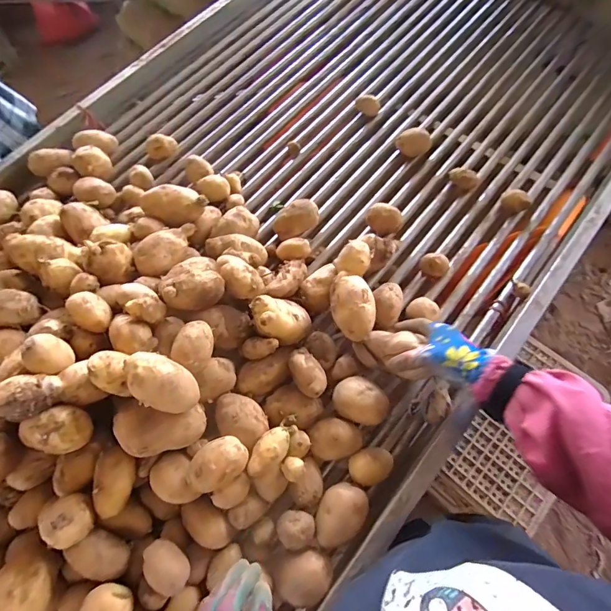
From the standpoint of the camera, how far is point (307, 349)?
2.003ft

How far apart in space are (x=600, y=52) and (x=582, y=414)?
1.05m

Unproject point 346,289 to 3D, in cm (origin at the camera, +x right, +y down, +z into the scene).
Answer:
(6.1, -2.5, 58.8)

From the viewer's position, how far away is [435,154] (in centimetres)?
82.8

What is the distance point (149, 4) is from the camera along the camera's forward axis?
2.17 meters

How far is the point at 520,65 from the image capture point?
94.8 cm

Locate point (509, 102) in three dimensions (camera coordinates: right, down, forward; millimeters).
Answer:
(470, -467, 900)

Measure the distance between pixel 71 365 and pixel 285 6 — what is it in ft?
3.83

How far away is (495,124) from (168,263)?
770mm

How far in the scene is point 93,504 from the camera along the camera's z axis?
0.51 metres

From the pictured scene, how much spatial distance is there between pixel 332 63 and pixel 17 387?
96.5 centimetres

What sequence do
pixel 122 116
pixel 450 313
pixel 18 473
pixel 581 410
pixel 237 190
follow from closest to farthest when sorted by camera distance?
pixel 581 410, pixel 18 473, pixel 450 313, pixel 237 190, pixel 122 116

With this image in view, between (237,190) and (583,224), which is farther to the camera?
(237,190)

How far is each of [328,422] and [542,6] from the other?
1188mm

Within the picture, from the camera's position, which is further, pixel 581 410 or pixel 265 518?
pixel 265 518

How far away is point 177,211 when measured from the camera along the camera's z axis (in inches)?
26.94

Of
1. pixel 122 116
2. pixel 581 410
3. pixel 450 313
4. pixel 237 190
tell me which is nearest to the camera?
pixel 581 410

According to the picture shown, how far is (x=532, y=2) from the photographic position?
3.341 ft

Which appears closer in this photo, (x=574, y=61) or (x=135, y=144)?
(x=135, y=144)

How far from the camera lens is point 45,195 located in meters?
0.80

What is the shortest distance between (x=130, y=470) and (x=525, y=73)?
1.17 meters

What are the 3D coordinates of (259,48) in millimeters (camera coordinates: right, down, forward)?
(-134, -742, 1125)

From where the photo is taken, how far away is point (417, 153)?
0.82 meters
